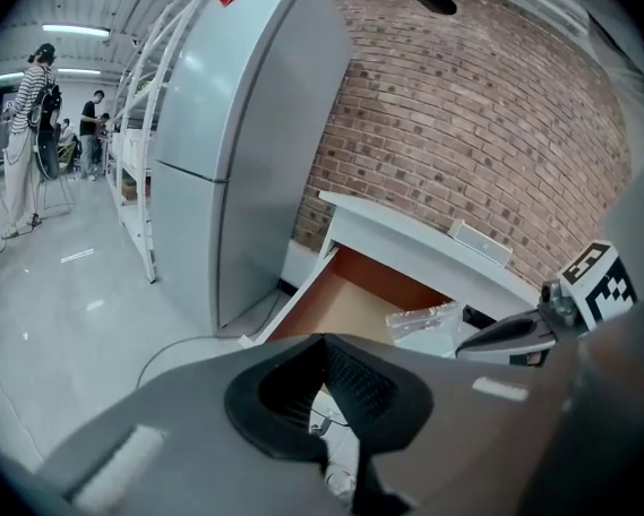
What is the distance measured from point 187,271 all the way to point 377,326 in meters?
0.680

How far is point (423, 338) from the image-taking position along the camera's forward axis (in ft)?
0.508

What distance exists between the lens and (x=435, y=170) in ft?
2.127

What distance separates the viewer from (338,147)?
785mm

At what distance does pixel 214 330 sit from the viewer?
69.0cm

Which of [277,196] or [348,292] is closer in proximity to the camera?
[348,292]

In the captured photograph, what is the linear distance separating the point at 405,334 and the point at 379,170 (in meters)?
0.797

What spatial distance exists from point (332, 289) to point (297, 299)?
6.04 inches

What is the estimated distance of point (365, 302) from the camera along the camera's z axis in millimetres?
436

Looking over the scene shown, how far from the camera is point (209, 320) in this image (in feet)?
2.064

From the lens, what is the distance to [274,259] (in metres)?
0.939

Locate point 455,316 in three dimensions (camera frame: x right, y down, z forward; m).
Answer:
(0.143, 0.064, 0.151)

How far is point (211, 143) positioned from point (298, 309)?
460mm

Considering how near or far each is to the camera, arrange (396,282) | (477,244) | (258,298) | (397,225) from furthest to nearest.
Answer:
(258,298) → (477,244) → (396,282) → (397,225)

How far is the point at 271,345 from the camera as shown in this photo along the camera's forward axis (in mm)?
88

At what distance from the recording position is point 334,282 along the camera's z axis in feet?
1.507

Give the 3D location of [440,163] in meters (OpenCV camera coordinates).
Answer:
(0.545, -0.432, 0.627)

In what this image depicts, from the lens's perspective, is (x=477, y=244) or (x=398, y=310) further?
(x=477, y=244)

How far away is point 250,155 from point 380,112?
67.3 centimetres

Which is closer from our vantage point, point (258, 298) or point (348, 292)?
point (348, 292)

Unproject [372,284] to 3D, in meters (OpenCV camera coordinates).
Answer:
(0.134, 0.071, 0.440)

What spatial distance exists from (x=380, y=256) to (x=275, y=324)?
0.232 meters

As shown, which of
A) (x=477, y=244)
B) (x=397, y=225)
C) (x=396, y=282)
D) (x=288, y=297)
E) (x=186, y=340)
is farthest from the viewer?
(x=288, y=297)
